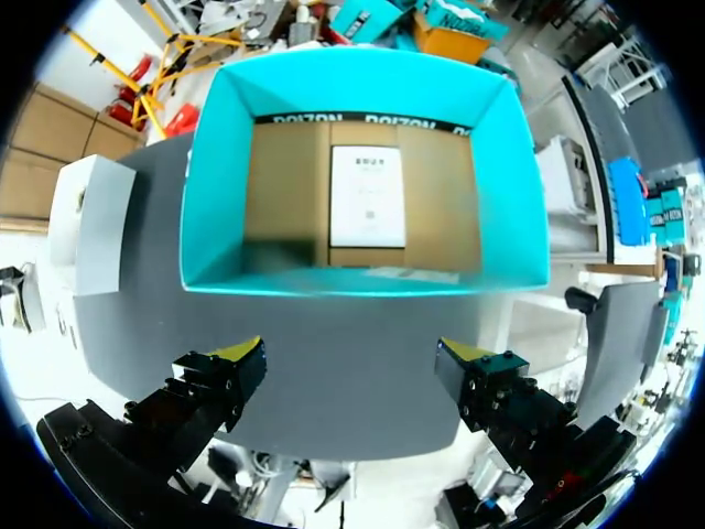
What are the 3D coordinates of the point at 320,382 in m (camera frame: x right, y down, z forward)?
(-0.055, 0.202, 0.349)

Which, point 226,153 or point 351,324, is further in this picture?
point 351,324

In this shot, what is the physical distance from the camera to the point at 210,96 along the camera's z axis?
19.2cm

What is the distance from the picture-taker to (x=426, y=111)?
300 millimetres

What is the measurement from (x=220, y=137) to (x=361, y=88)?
203 millimetres

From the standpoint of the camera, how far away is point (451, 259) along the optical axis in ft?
1.130

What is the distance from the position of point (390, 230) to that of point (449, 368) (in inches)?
10.48

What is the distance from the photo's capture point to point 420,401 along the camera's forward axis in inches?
13.88

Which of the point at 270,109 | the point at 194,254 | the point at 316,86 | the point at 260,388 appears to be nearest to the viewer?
the point at 194,254

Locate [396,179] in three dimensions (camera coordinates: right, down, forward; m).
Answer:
(0.067, -0.129, 0.346)

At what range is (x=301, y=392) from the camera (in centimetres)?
34.9

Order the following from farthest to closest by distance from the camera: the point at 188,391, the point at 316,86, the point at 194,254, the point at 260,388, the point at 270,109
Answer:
the point at 260,388 > the point at 270,109 > the point at 316,86 > the point at 194,254 > the point at 188,391

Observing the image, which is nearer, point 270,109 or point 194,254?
point 194,254

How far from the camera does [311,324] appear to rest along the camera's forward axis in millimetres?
349

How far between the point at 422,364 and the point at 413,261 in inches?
6.82

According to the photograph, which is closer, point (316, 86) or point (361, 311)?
point (316, 86)

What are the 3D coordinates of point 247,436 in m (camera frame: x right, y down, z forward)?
(-0.222, 0.368, 0.348)

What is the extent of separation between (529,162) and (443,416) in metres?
0.448

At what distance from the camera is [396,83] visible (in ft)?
0.811

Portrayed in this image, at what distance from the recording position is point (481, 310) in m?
0.353

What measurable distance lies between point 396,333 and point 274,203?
27.9cm

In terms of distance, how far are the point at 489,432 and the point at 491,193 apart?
13.40 inches

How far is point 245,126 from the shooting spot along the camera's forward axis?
0.979 ft
